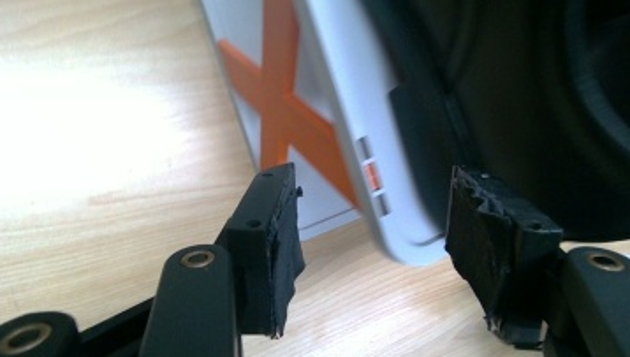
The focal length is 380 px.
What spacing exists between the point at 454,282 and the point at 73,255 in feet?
1.124

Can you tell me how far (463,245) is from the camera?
0.096 m

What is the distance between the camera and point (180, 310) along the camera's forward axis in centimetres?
5.9

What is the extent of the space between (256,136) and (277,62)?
0.338ft

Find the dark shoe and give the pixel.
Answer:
(579,92)

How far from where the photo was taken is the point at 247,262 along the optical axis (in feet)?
0.256

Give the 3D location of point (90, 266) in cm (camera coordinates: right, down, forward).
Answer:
(-15.8, 6.2, 27.5)

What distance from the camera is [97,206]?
0.279 meters

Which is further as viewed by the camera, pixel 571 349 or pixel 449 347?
pixel 449 347

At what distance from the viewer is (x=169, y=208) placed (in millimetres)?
295

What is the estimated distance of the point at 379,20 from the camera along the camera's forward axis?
16.4 centimetres

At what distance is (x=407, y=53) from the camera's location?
0.524 ft

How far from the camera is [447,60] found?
153 millimetres

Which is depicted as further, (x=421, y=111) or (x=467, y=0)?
(x=421, y=111)

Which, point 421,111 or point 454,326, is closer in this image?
point 421,111

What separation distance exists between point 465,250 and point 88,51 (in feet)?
0.969

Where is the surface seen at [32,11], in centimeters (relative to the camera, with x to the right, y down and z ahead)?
(-19.2, -11.4, 27.4)
